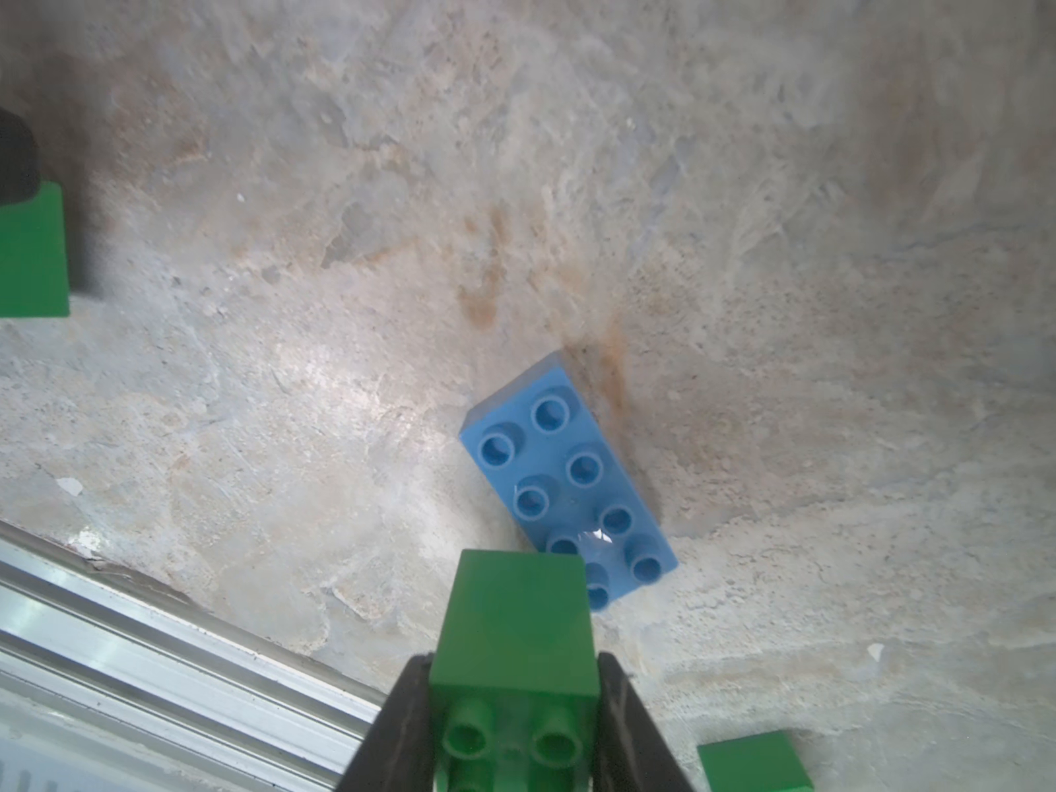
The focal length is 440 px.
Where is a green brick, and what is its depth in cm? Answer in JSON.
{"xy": [517, 666], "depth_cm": 8.7}
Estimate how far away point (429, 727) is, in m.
0.082
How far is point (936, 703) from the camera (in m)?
0.154
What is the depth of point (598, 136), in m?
0.111
